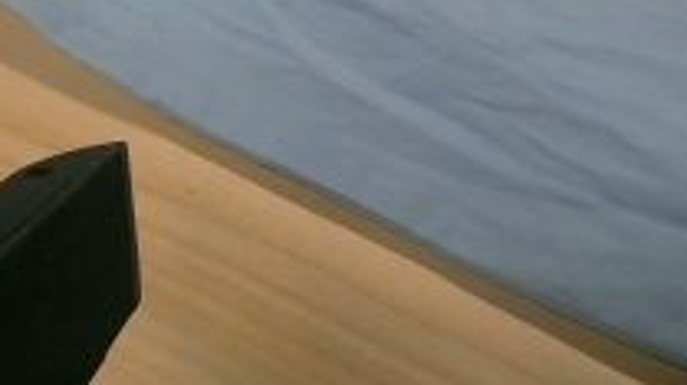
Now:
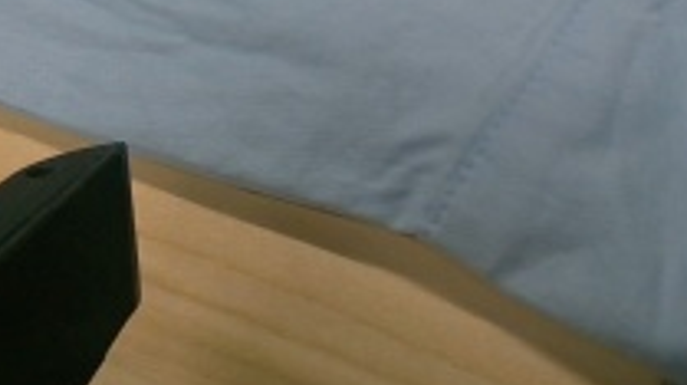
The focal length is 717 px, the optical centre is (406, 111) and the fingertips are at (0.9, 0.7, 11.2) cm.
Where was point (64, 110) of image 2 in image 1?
[471, 248]
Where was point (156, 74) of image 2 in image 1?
[572, 229]
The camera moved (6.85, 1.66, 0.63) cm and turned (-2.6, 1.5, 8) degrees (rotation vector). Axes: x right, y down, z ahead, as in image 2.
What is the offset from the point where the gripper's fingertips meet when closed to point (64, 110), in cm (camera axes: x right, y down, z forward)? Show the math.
Same point in image 1: (471, 248)
Lens distortion: small
Corrected for the turn = (471, 248) rotated by (2.6, -1.5, -8) degrees = (468, 205)
Parallax in x = 468 - 64 = 404 px
Pixels from centre = 468 - 406 = 62 px
Depth = (focal length * move right - pixels from centre * move ahead) / parallax = (717 * 6.85 - 62 * 0.63) / 404 = (4911.45 - 39.06) / 404 = 4872.39 / 404 = 12.1 cm
Right of the camera = (x - centre x) * depth / focal length = (64 - 406) * 12.1 / 717 = -5.8 cm
Down from the camera = (y - centre y) * depth / focal length = (110 - 111) * 12.1 / 717 = 0.0 cm
Offset = (right, down, depth) - fingertips = (-5.8, 0.0, 12.1) - (0.9, 0.7, 11.2) = (-6.7, -0.7, 0.9) cm
Would closing now pinch that exact spot? no
